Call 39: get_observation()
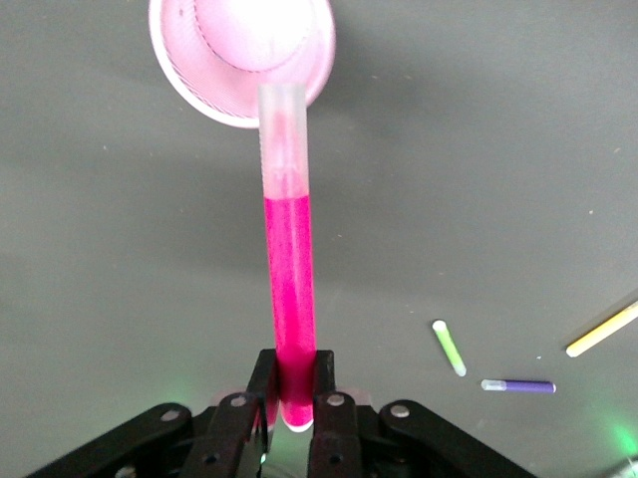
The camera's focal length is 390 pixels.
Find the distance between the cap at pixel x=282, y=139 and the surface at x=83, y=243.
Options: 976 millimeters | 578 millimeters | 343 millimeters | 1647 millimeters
343 millimeters
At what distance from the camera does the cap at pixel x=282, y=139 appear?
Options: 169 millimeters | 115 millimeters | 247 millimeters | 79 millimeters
115 millimeters
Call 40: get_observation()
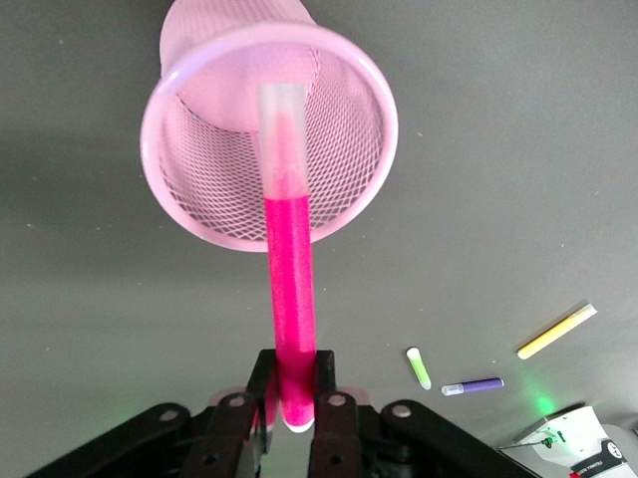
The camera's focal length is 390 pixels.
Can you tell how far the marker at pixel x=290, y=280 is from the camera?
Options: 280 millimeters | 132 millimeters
132 millimeters
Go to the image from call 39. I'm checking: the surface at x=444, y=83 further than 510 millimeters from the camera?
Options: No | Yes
No
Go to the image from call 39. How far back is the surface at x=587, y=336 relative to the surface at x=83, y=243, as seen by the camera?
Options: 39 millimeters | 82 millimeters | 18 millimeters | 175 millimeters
175 millimeters
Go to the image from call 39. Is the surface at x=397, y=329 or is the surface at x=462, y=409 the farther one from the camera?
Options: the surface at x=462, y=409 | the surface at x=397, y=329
the surface at x=462, y=409
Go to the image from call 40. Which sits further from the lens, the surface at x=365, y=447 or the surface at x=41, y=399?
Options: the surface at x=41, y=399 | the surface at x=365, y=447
the surface at x=41, y=399
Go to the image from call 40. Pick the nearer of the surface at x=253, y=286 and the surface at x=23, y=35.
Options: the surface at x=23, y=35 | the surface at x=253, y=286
the surface at x=23, y=35
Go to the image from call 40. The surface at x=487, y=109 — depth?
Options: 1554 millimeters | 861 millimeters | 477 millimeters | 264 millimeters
264 millimeters
